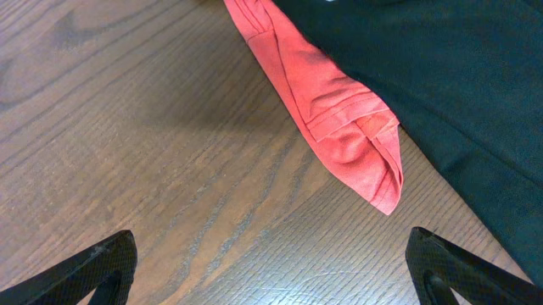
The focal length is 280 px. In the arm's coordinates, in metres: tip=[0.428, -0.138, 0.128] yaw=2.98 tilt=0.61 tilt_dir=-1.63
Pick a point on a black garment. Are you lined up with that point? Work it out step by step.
Black garment: at (445, 55)
Spot straight below the gripper: (281, 222)
Gap right in the image ~ 0.137 m
Gap up in the image ~ 0.138 m
Image right, in the arm's axes = (cos(yaw), sin(yaw)) = (cos(2.98), sin(2.98)) = (-0.987, 0.161)
Image up, in the arm's axes = (-sin(yaw), cos(yaw)) = (-0.161, -0.987)
Move = gap right * image right + gap up * image up = 0.137 * (-0.987, 0.161) + 0.138 * (-0.161, -0.987) = (-0.157, -0.114) m
Goal = tip + move = (0.428, -0.138) + (-0.157, -0.114) = (0.271, -0.252) m
Length of the move = sqrt((-0.157)**2 + (-0.114)**2) = 0.194 m
Lined up (within 0.02 m)? 0.194 >= 0.02, so no
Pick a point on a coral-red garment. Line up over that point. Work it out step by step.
Coral-red garment: at (345, 121)
Spot straight below the gripper: (281, 222)
Gap right in the image ~ 0.050 m
Gap up in the image ~ 0.078 m
Image right, in the arm's axes = (cos(yaw), sin(yaw)) = (cos(2.98), sin(2.98)) = (-0.987, 0.161)
Image up, in the arm's axes = (-sin(yaw), cos(yaw)) = (-0.161, -0.987)
Move = gap right * image right + gap up * image up = 0.050 * (-0.987, 0.161) + 0.078 * (-0.161, -0.987) = (-0.062, -0.069) m
Goal = tip + move = (0.428, -0.138) + (-0.062, -0.069) = (0.366, -0.207) m
Length of the move = sqrt((-0.062)**2 + (-0.069)**2) = 0.093 m
Lined up already (within 0.02 m)? 0.093 >= 0.02, so no
